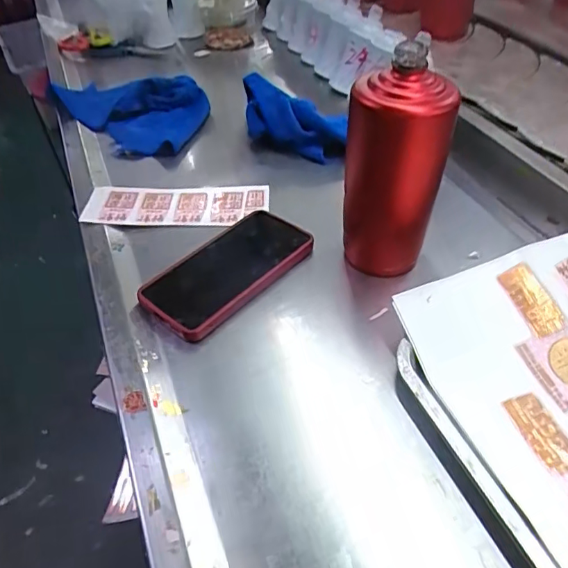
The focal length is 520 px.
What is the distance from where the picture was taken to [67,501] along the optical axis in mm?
1061

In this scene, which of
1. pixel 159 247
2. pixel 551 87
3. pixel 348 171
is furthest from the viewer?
pixel 551 87

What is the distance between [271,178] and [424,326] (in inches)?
13.63

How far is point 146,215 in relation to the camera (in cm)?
56.7

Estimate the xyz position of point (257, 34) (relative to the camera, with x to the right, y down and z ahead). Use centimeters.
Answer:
(-5.7, -53.5, 110.9)

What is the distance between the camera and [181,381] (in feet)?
1.370

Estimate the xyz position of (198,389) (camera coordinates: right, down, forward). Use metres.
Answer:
(-0.068, 0.084, 0.413)

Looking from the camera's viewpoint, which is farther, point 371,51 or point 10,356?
point 10,356

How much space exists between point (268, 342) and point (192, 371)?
6.7cm

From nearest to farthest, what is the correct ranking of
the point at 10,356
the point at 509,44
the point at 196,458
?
the point at 196,458, the point at 509,44, the point at 10,356

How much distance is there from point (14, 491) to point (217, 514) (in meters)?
0.948

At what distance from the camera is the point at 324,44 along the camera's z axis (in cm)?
88.2

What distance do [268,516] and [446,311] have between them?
209 mm

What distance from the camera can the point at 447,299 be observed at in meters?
0.426

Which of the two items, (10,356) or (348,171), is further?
(10,356)

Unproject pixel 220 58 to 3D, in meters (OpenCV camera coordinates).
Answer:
(-0.127, -0.450, 1.032)

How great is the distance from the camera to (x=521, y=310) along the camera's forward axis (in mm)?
427

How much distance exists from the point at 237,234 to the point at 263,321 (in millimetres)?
107

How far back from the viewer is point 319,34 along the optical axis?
0.872m

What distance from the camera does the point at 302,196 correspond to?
696mm

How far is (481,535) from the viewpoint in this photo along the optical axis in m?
0.325

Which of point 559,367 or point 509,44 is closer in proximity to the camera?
point 559,367

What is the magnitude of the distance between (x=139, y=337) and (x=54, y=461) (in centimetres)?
85.1
